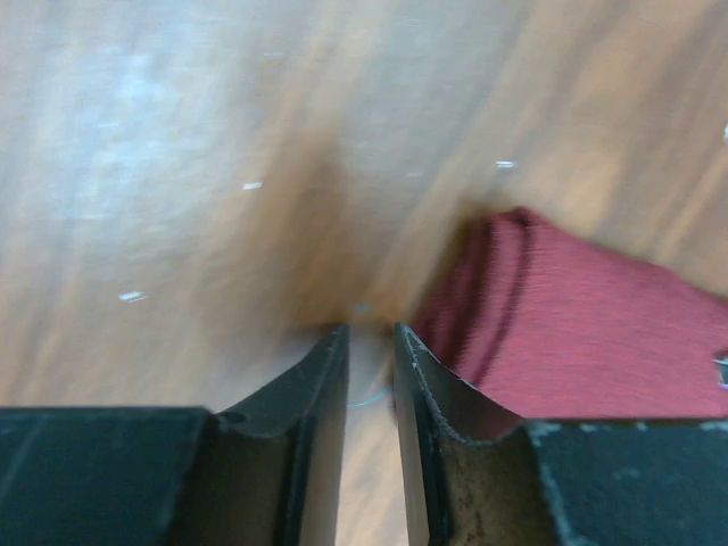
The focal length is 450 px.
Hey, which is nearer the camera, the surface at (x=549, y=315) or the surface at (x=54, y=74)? surface at (x=54, y=74)
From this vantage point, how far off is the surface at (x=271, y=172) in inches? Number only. 5.0
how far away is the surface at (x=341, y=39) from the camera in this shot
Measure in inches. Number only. 4.7
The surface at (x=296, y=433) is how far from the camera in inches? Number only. 2.7
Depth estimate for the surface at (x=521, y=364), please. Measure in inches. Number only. 6.2
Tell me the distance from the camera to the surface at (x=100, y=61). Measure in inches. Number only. 4.3
